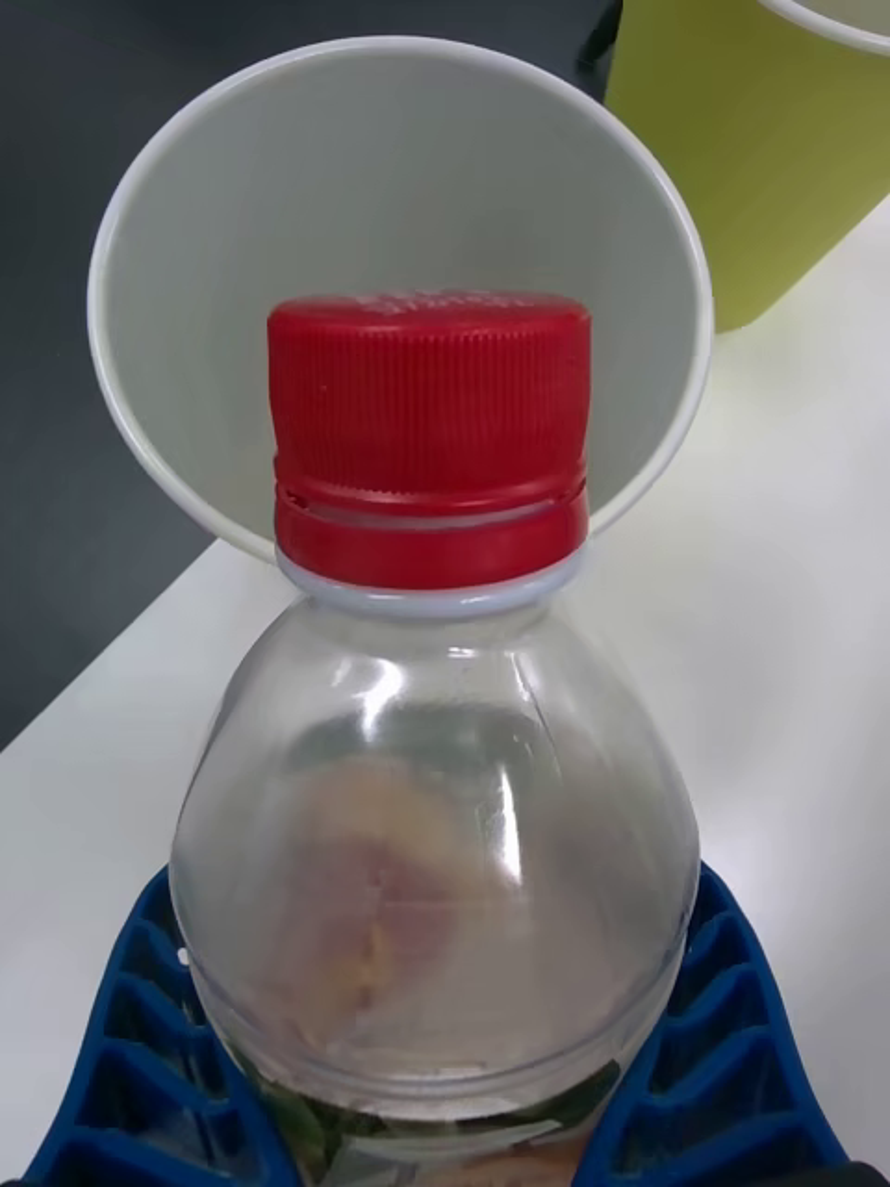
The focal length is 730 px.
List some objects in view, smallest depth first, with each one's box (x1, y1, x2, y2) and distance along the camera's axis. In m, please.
- white cup: [89, 37, 712, 560], 0.306 m
- green cup: [606, 0, 890, 330], 0.326 m

